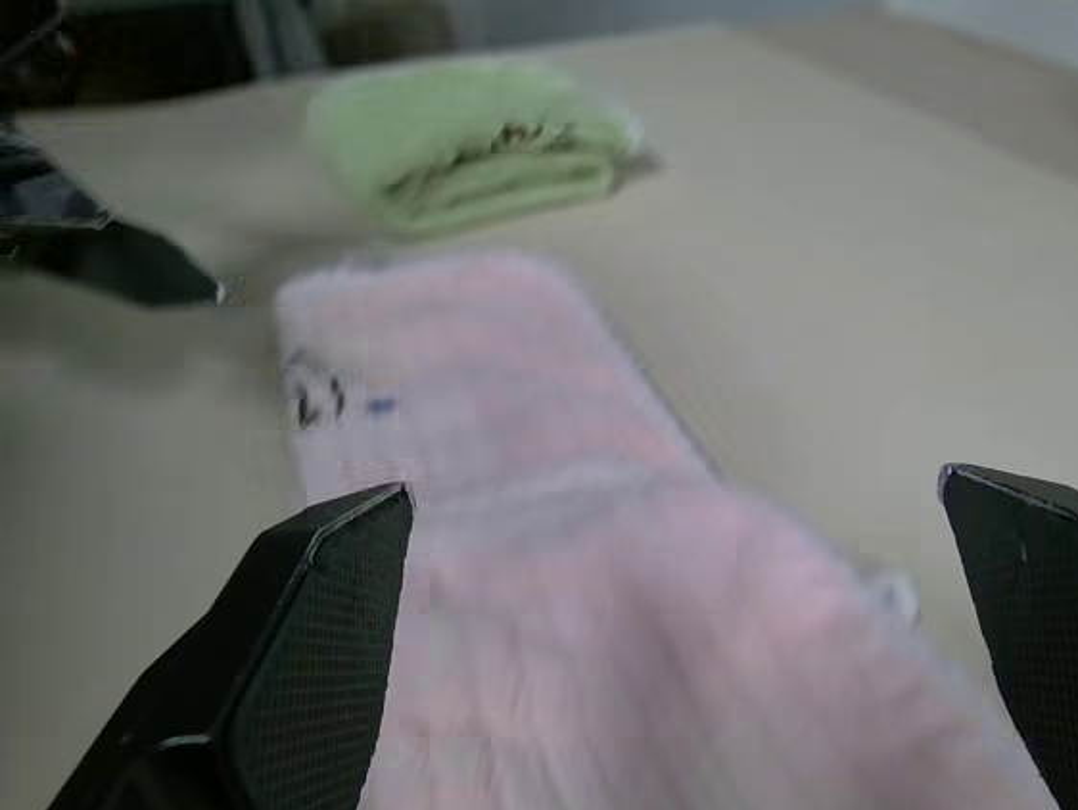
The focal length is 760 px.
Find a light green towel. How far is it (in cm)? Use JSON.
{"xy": [449, 144], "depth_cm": 36.6}
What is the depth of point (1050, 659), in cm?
7.8
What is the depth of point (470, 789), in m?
0.178
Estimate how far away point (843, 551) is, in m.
0.228
